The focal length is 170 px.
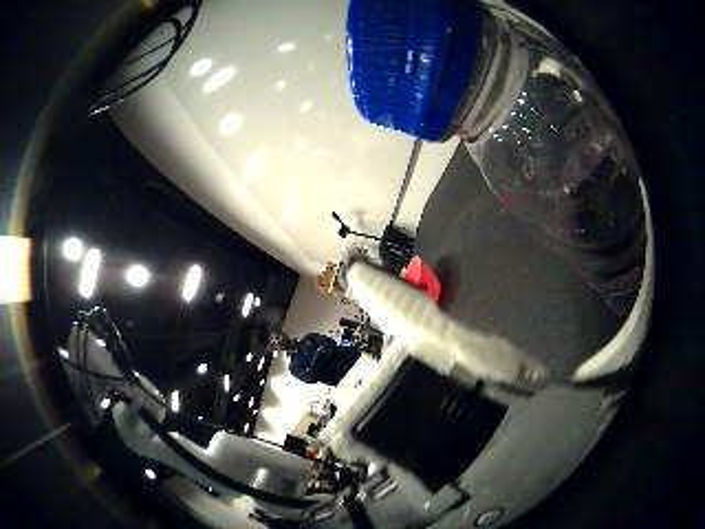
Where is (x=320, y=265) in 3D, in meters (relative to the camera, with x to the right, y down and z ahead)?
(-0.661, 0.099, 3.696)

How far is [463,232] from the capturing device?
353 mm

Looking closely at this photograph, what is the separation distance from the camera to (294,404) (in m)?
4.937

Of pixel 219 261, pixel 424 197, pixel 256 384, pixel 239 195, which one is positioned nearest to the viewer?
pixel 424 197

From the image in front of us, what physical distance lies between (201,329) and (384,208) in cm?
427.3

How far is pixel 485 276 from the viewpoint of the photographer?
23.3cm

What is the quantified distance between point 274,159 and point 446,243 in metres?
1.044

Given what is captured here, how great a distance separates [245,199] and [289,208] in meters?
0.591

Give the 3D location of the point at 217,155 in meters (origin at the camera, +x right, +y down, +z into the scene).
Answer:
(-1.039, -0.823, 0.951)

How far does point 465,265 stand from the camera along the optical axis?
0.309 meters

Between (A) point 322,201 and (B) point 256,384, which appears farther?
(B) point 256,384

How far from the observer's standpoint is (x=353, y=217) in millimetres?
1292

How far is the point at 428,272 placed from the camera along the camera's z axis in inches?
15.44

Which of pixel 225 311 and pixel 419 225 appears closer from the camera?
pixel 419 225

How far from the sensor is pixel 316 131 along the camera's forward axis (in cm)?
64.3

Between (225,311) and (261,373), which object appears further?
(261,373)

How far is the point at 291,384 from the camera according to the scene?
5.223 meters

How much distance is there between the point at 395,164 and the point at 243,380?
645.4 cm

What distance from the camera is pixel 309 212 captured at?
4.793 ft

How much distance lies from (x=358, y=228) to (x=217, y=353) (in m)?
4.610

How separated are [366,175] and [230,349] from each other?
200.67 inches

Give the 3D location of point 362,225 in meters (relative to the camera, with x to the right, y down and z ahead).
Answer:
(0.097, -0.291, 1.384)

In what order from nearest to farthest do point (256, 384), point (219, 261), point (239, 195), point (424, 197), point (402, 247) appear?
point (424, 197)
point (402, 247)
point (239, 195)
point (219, 261)
point (256, 384)
